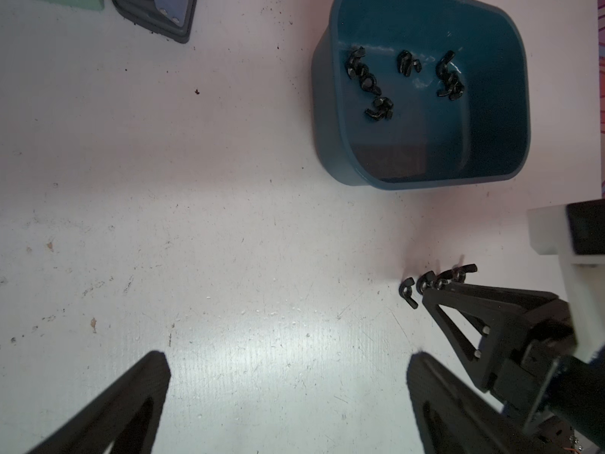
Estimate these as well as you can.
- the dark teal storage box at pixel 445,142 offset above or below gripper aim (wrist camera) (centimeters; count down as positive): -2.8
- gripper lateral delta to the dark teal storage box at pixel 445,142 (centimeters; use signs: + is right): 20.2
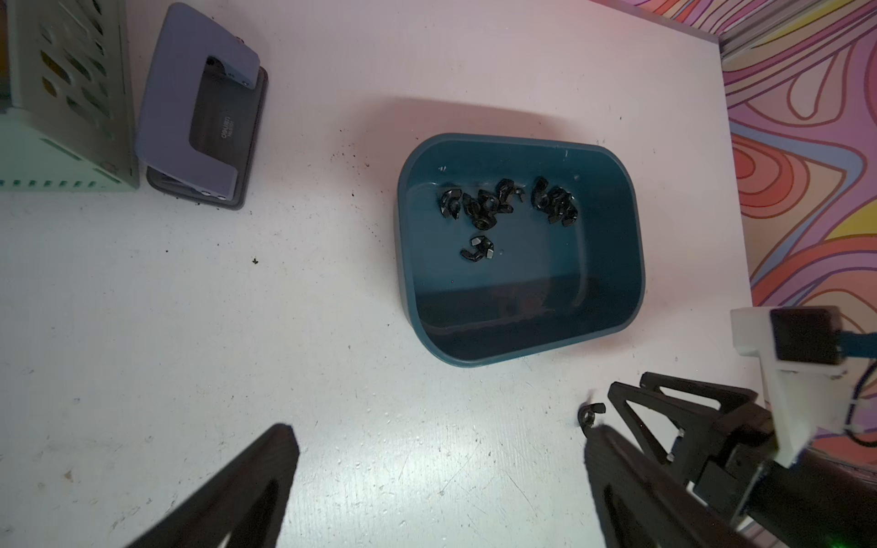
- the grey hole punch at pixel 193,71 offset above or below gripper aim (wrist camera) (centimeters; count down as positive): -10.5
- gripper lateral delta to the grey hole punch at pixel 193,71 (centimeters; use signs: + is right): -15.0
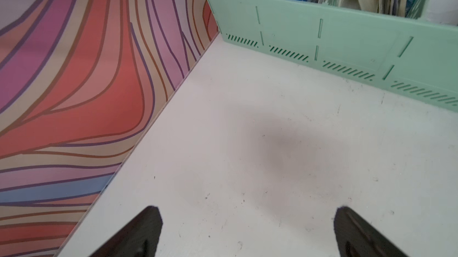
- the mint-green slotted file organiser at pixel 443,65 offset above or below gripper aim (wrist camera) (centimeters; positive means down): -4.7
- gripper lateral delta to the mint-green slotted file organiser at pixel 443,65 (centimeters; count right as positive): 19.1
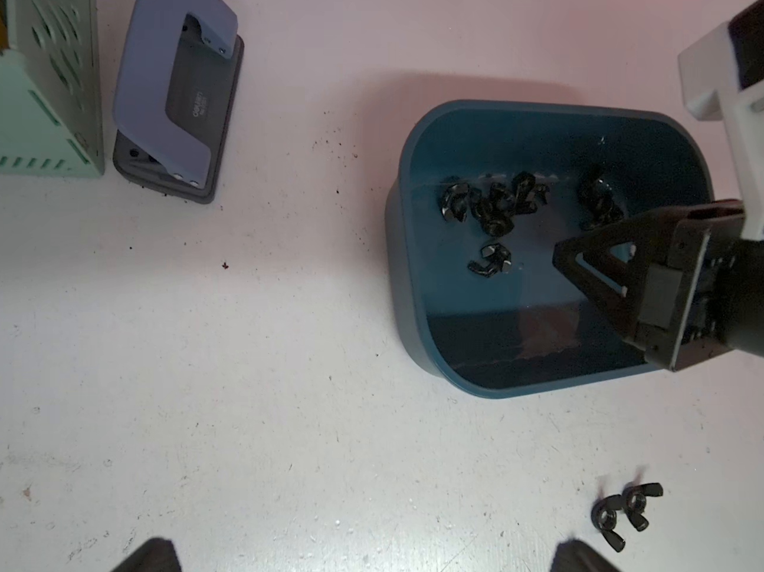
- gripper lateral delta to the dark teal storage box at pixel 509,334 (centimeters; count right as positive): 11.3
